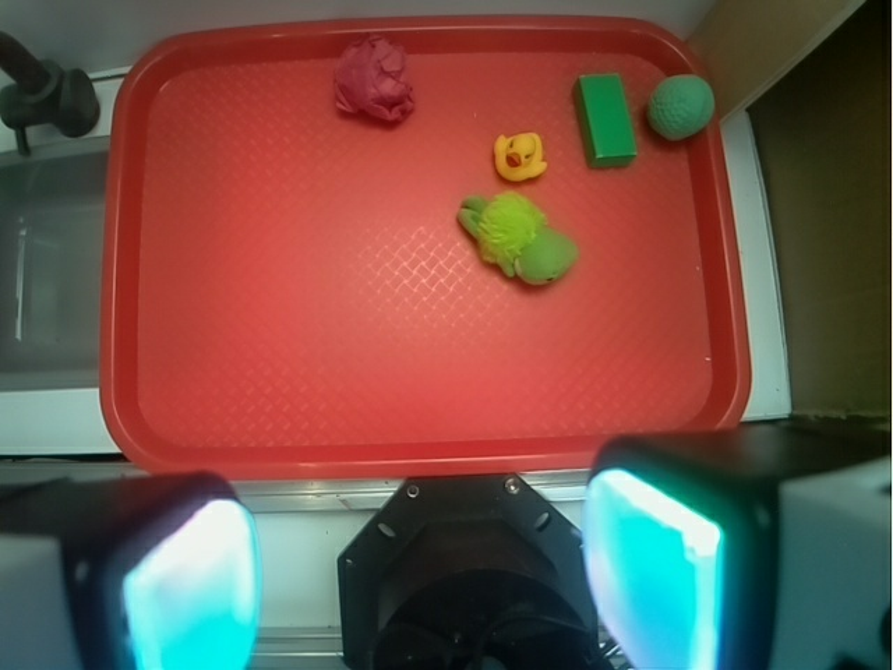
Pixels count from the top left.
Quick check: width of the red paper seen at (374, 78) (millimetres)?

48mm

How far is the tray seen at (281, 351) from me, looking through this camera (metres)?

0.298m

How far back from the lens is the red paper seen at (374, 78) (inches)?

11.7in

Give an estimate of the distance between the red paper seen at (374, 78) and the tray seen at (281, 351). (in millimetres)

189mm

